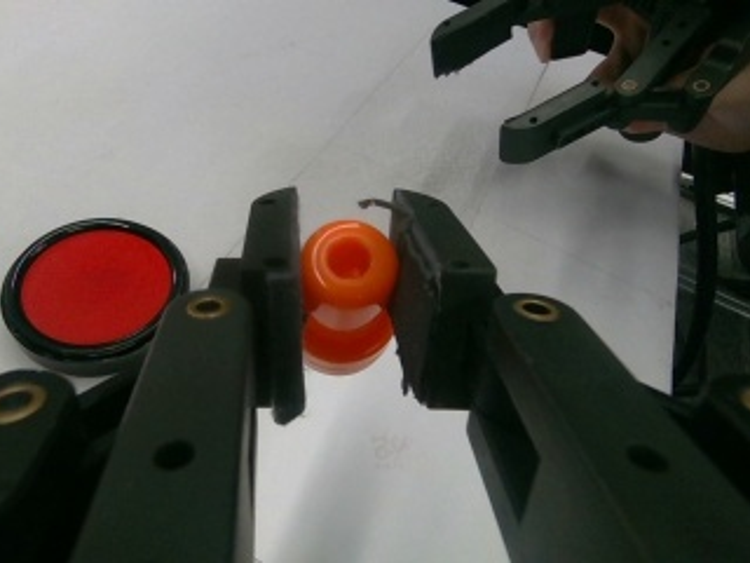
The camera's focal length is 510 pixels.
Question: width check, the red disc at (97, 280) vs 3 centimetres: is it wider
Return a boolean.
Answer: true

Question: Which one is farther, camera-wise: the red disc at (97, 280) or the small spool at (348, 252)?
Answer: red disc

